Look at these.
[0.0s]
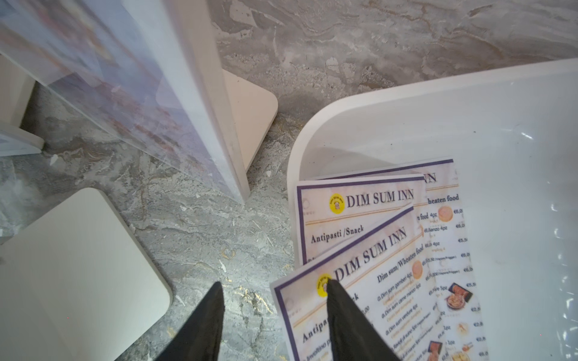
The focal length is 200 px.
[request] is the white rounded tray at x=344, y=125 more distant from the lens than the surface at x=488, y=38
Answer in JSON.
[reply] {"estimate": false}
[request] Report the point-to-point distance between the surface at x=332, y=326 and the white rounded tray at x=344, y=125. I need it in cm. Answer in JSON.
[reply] {"estimate_cm": 11.3}
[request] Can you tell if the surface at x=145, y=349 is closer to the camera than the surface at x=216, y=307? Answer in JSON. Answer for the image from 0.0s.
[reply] {"estimate": false}
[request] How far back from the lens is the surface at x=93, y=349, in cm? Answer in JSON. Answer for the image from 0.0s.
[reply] {"estimate_cm": 21.1}
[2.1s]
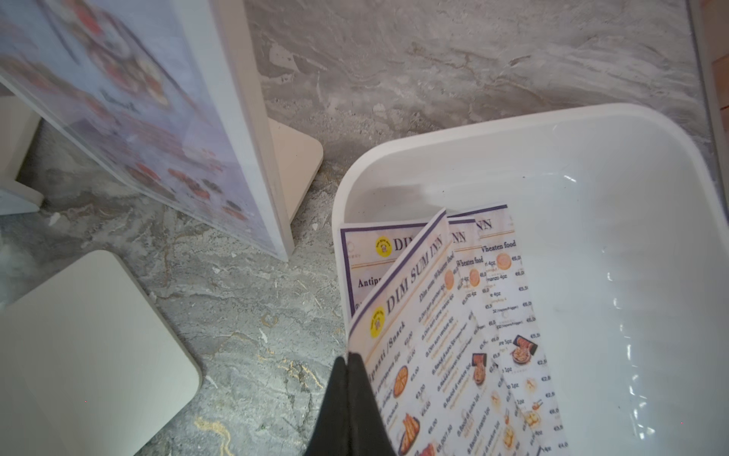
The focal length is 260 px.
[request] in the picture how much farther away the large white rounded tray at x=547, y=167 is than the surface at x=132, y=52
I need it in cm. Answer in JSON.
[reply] {"estimate_cm": 14.2}
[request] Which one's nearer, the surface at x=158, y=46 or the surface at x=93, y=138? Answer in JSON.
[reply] {"estimate": "surface at x=158, y=46"}
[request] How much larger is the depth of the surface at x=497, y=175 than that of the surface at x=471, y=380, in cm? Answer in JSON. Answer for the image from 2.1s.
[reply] {"estimate_cm": 3.7}
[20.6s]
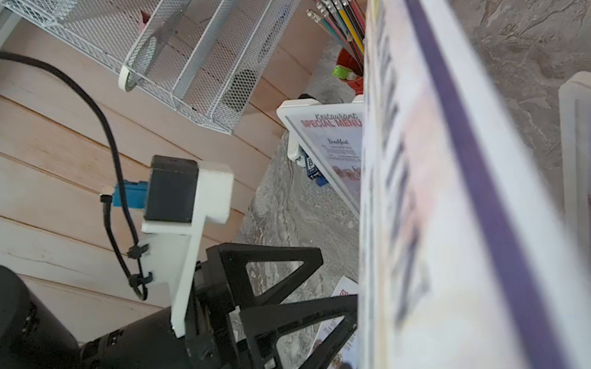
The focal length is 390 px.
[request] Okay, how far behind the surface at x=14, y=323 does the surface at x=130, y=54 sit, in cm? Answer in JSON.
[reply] {"estimate_cm": 37.2}
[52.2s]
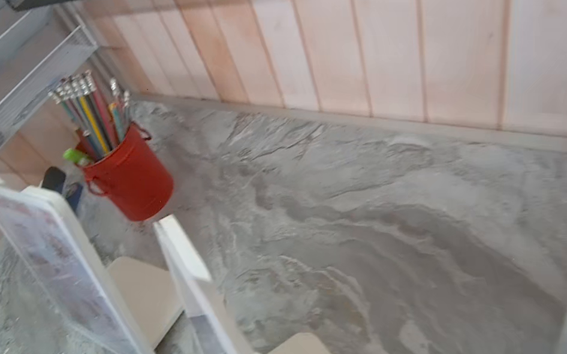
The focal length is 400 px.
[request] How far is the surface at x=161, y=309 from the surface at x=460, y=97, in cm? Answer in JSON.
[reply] {"estimate_cm": 41.1}
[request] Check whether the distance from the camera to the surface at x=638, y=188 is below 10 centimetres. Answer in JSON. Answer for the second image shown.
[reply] {"estimate": false}
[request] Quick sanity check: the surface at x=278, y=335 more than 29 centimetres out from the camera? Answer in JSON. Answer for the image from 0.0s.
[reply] {"estimate": false}
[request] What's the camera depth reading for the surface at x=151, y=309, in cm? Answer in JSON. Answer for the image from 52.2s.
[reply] {"estimate_cm": 46.1}
